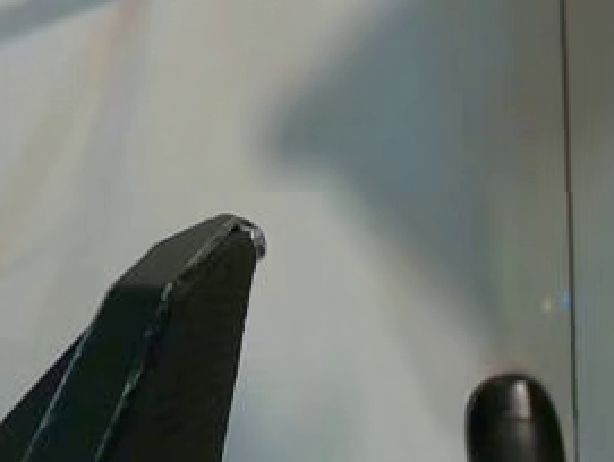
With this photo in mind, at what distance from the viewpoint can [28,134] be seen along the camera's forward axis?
29.74 inches

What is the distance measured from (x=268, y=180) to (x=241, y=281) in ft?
1.969

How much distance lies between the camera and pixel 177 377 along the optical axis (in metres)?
0.089

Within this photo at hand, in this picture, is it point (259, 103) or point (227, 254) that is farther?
point (259, 103)

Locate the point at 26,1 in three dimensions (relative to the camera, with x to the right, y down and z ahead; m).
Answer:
(-0.214, -0.179, 0.747)

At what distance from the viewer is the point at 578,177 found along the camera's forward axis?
650 millimetres

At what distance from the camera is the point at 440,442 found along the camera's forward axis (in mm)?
688

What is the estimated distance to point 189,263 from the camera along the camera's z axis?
96 mm

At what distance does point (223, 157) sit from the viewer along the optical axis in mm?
717

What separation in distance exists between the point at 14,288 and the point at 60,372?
0.713 meters

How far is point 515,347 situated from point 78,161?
361mm

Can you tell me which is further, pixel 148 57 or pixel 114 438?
pixel 148 57

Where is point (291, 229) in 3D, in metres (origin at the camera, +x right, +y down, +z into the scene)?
(-0.011, -0.001, 0.708)

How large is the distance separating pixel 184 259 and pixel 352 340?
609 mm

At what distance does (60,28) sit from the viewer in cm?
74.2

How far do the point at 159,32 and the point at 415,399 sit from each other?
33.7 centimetres

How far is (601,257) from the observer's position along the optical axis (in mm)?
648

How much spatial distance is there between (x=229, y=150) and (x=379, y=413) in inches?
8.90

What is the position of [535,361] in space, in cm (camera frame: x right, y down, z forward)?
(16.6, 9.5, 66.5)

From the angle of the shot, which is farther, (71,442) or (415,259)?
(415,259)

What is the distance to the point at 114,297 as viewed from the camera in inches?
3.55
